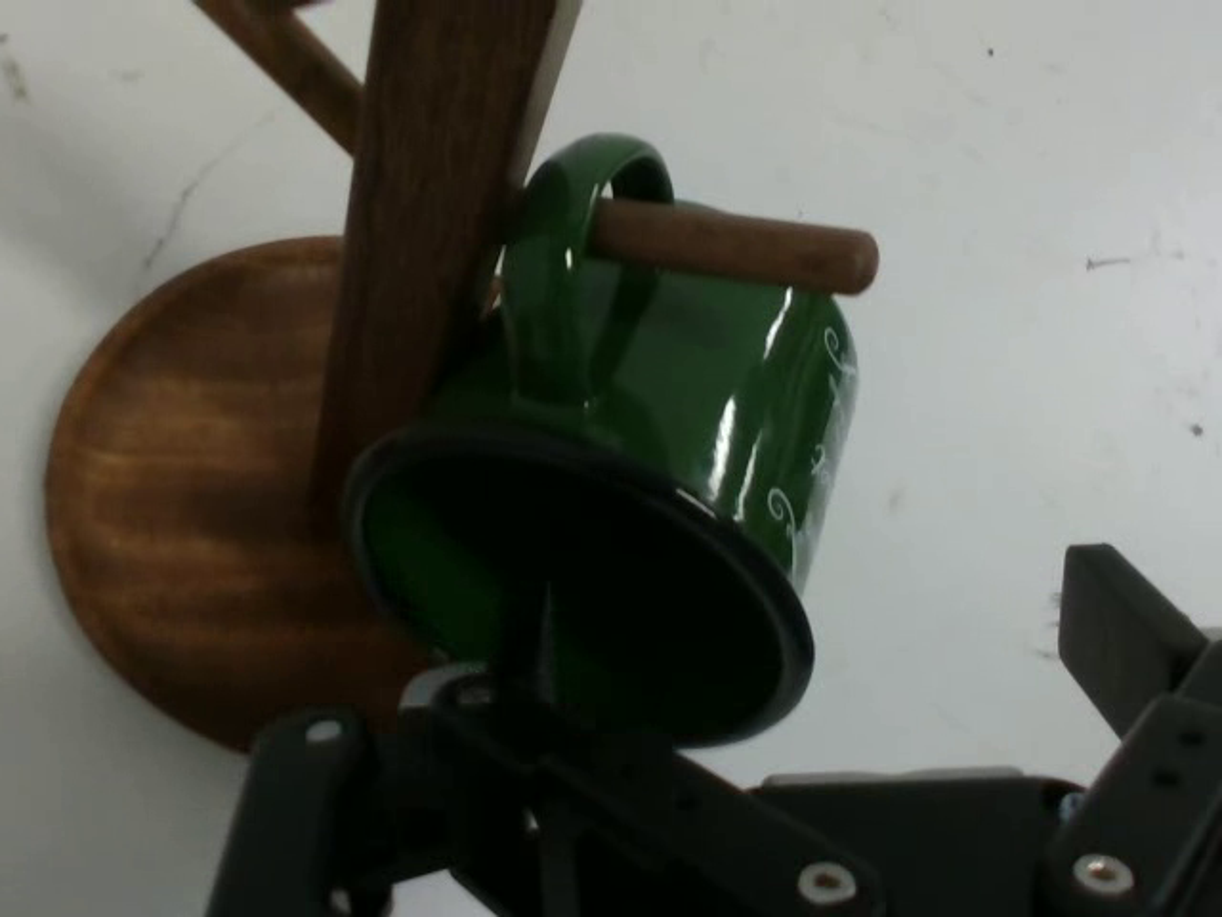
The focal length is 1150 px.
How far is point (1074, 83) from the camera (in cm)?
48.2
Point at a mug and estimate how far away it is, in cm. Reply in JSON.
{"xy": [617, 469], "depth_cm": 17.3}
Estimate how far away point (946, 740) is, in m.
0.328
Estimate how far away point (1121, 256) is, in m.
0.444
